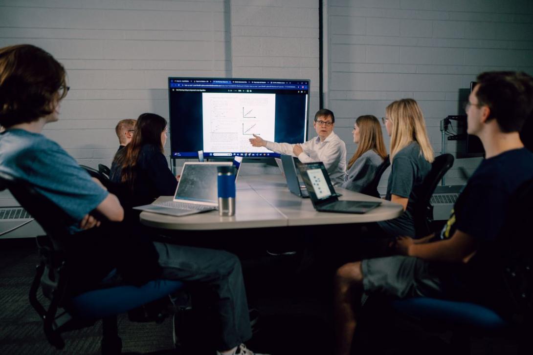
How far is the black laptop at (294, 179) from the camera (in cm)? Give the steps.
Opposite edges: (289, 155), (299, 196)
Actual span ≈ 24.9 cm
Span in pixels = √((299 − 289)² + (196 − 155)²) = 42 px
Focal length ≈ 350 px
Depth = focal length × actual span / span in pixels = 350 × 24.9 / 42 = 207.5 cm
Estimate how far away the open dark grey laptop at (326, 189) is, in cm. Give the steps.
Opposite edges: (297, 164), (368, 212)
Actual span ≈ 40.4 cm
Span in pixels = √((368 − 297)² + (212 − 164)²) = 86 px
Depth = focal length × actual span / span in pixels = 350 × 40.4 / 86 = 164.4 cm
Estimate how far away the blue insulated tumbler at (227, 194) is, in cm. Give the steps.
Opposite edges: (226, 165), (226, 216)
Actual span ≈ 21.1 cm
Span in pixels = 216 − 165 = 51 px
Depth = focal length × actual span / span in pixels = 350 × 21.1 / 51 = 144.8 cm
